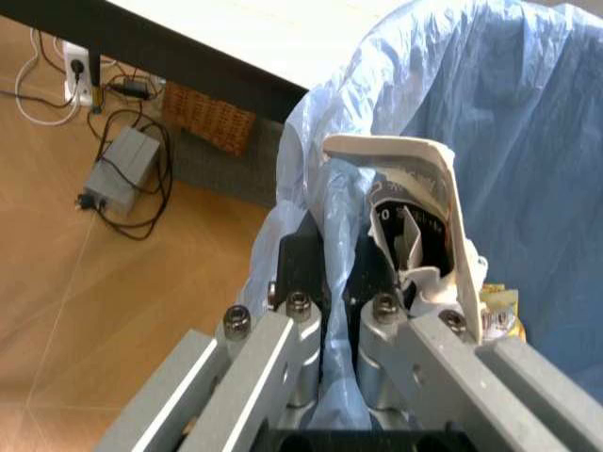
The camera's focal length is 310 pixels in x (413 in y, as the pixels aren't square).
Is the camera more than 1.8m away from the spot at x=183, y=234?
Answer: no
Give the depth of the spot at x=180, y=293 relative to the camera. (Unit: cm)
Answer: 92.5cm from the camera.
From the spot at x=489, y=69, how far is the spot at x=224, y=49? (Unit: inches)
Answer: roughly 7.0in
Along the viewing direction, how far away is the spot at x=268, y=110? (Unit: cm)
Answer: Roughly 26.7cm.
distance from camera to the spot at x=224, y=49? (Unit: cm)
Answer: 23.1cm or so.
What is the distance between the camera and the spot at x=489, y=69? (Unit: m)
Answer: The spot at x=489, y=69 sits about 0.156m away.
